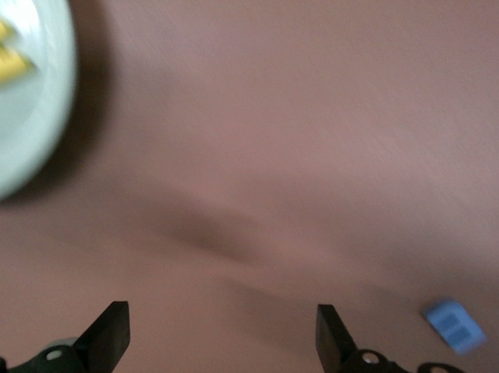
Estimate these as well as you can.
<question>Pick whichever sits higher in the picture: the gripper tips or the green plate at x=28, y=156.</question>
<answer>the green plate at x=28, y=156</answer>
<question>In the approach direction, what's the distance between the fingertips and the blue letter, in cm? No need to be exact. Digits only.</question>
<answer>6</answer>
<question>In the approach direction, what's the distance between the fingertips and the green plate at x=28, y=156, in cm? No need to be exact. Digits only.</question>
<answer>3</answer>
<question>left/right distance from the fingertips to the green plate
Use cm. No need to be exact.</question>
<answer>12 to the left</answer>
